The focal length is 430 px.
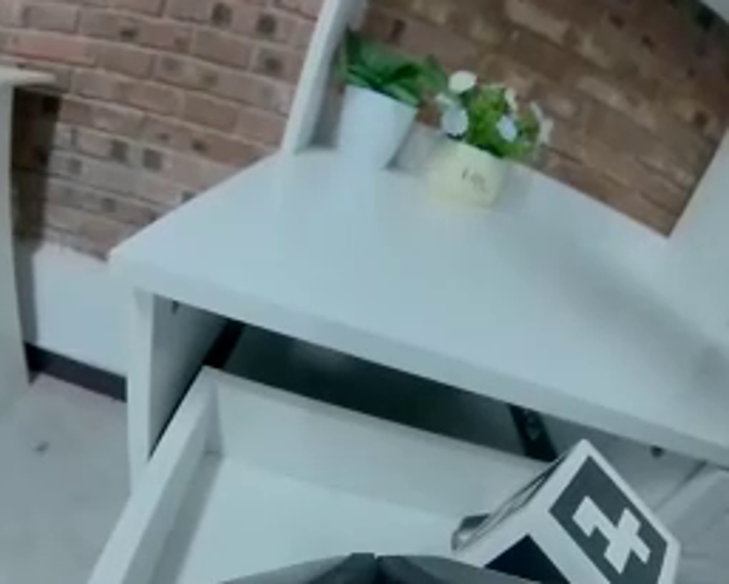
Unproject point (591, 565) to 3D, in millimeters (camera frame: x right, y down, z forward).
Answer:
(72, 84, 108)

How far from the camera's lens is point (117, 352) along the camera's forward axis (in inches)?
37.73

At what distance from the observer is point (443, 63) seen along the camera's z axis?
727 millimetres

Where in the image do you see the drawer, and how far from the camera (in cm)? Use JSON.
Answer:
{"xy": [270, 474], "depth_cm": 33.2}

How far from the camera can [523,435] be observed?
480mm

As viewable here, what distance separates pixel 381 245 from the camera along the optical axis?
1.017 feet

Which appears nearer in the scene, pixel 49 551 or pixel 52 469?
pixel 49 551

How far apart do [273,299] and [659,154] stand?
908 mm

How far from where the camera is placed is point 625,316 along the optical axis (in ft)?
1.272

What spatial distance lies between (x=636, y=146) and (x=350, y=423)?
2.680 ft

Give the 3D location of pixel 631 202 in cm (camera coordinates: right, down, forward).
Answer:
(55.1, -19.7, 81.3)

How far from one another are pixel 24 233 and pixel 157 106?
470 mm

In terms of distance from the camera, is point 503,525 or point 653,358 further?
point 653,358

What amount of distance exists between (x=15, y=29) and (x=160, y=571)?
103.3 cm

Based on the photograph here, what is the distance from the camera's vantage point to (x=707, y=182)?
0.689m

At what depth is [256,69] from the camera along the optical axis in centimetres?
73.7

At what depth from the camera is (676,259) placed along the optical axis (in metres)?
0.718

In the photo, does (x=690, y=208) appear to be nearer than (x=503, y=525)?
No
